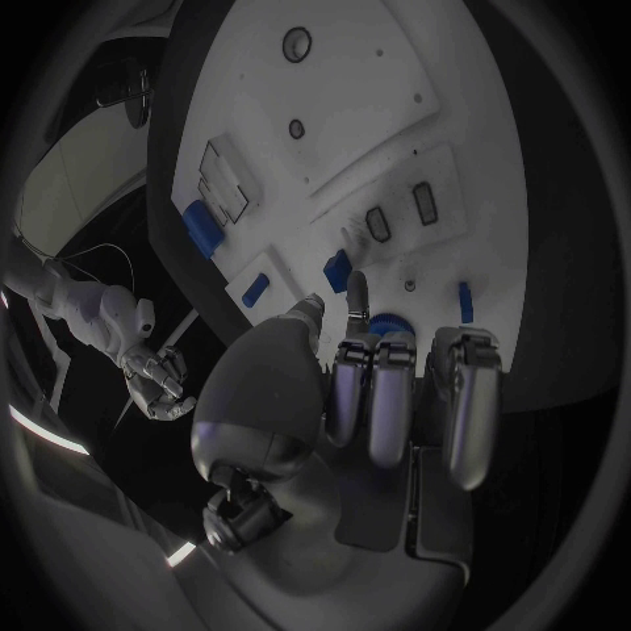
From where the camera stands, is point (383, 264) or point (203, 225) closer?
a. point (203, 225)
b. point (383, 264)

b.

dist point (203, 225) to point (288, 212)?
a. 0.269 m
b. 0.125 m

b.

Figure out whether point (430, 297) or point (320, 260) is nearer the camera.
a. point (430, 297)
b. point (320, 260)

a.

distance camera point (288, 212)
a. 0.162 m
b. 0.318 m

a.

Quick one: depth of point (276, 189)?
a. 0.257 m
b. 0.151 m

b.

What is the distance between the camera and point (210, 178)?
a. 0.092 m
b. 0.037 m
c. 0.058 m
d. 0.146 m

d.

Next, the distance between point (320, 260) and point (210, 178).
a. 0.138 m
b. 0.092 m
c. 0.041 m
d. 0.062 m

a.

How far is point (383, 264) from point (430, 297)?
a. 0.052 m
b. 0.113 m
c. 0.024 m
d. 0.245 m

a.

